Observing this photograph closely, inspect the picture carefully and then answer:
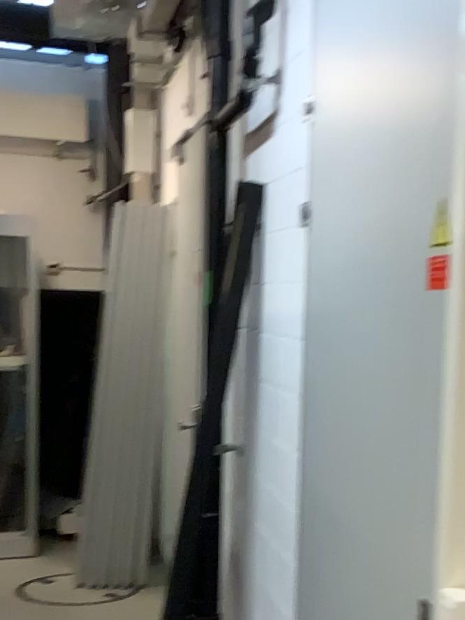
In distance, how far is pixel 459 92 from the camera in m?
1.63

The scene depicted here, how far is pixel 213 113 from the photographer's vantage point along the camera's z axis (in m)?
4.03

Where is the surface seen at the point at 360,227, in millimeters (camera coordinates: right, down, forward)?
(259, -164, 2254)

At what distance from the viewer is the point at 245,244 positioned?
3.51 metres

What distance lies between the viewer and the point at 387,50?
2.12 m

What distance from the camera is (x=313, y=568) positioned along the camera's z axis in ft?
8.56

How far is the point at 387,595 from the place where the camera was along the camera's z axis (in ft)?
6.61

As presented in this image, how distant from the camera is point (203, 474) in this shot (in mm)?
3407

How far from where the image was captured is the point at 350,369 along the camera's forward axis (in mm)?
2310

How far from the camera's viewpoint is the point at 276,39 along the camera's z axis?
3194 millimetres
